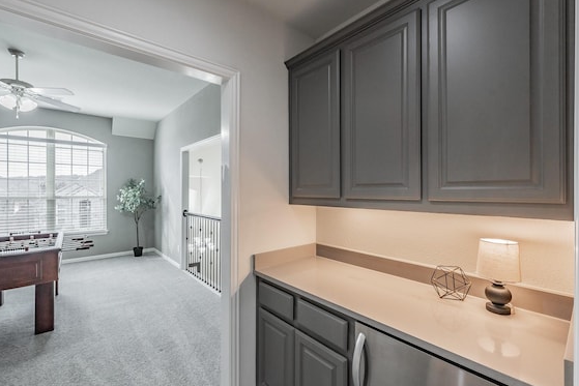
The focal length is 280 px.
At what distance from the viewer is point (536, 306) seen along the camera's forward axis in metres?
1.26

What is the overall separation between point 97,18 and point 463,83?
1.73 metres

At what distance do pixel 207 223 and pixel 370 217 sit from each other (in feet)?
10.2

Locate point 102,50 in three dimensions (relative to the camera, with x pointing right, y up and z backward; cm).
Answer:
(-99, 76, -150)

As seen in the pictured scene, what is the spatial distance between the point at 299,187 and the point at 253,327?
1030 mm

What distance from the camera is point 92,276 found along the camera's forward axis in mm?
4485

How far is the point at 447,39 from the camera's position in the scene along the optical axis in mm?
1226

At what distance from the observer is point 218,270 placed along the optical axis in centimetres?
411

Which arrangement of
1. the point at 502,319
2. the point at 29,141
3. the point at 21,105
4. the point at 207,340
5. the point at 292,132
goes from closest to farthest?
the point at 502,319 → the point at 292,132 → the point at 207,340 → the point at 21,105 → the point at 29,141

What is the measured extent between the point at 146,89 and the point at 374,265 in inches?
157

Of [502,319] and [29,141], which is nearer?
[502,319]

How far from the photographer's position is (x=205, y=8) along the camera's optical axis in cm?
172

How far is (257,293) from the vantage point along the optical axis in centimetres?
194

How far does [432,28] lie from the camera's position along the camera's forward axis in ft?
4.20

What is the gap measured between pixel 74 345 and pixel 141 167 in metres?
4.27

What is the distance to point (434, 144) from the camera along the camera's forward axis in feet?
4.18

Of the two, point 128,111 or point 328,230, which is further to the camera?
point 128,111

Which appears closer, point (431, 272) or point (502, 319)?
point (502, 319)

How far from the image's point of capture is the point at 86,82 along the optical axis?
3.81 meters

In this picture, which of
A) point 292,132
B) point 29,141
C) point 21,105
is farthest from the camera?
point 29,141

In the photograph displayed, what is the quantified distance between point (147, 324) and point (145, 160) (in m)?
4.22

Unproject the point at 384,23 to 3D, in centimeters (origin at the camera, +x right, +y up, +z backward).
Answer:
(50, 90, -146)

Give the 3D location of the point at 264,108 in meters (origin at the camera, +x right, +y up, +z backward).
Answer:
(-0.17, 0.60, -1.98)
